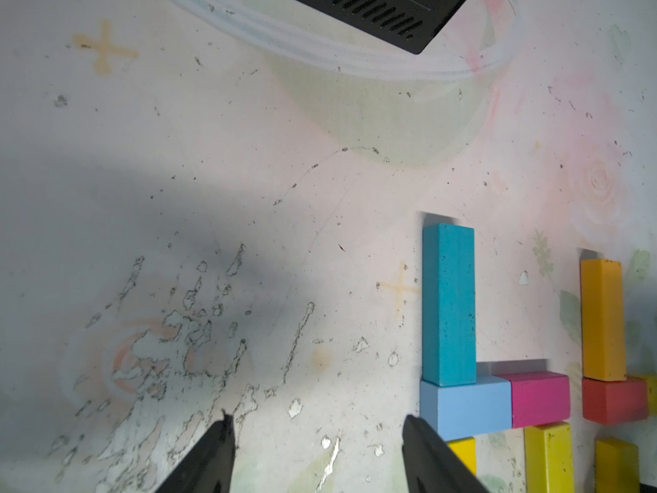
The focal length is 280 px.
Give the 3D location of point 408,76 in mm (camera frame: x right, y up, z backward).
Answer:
(52, 104, -189)

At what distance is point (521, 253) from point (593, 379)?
0.112 m

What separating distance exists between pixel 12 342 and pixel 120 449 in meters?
0.058

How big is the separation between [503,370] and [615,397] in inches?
4.10

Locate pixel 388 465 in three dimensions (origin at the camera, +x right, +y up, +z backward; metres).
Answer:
(0.034, -0.117, -0.156)

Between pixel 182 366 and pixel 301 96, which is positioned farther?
pixel 301 96

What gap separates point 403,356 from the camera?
0.167 metres

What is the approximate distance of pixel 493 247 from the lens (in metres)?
0.203

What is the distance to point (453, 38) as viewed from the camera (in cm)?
20.8

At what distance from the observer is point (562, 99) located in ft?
0.821

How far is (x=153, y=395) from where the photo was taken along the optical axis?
119 millimetres

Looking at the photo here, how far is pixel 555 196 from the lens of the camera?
0.235 meters

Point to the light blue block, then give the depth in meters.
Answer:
(465, 406), 0.161 meters

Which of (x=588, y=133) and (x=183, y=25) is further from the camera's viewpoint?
(x=588, y=133)

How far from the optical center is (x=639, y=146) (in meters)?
0.291

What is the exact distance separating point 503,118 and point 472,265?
12.0cm

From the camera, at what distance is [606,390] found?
0.213 m

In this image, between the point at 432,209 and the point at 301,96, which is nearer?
the point at 301,96
